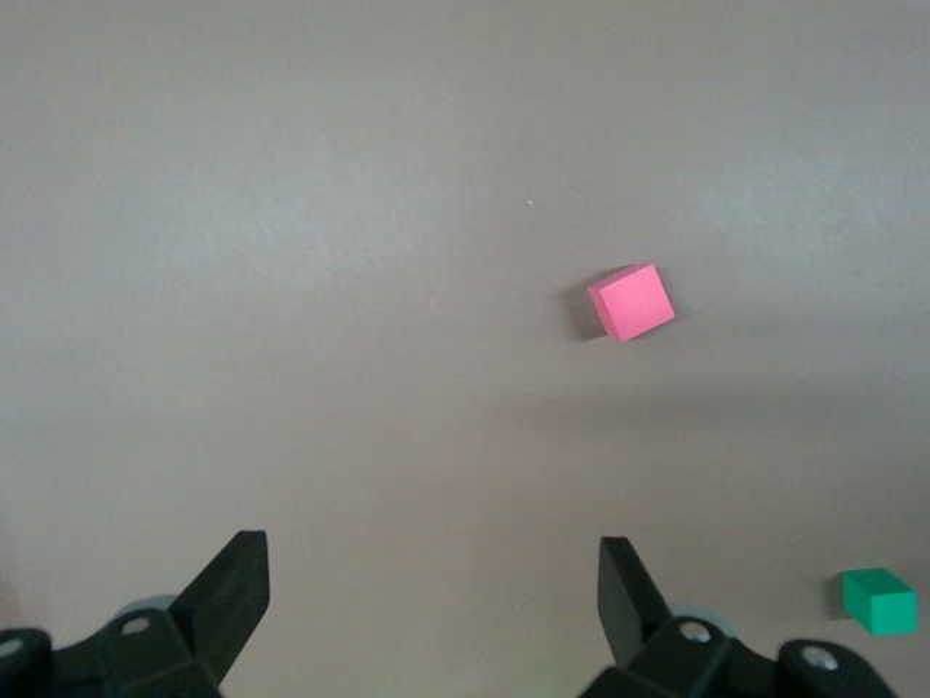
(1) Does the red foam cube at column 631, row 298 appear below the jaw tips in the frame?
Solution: no
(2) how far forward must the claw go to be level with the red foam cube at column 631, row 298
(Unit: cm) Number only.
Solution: 40.7
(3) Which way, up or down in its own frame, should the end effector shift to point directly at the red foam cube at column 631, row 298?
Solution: up
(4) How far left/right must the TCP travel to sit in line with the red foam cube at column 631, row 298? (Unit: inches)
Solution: 6.7 to the right
